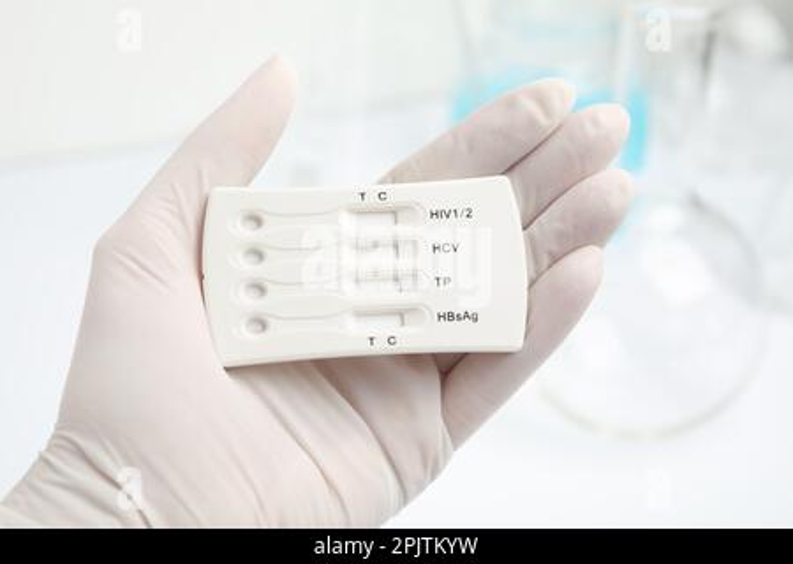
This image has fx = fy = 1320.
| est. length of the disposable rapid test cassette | 3 inches |
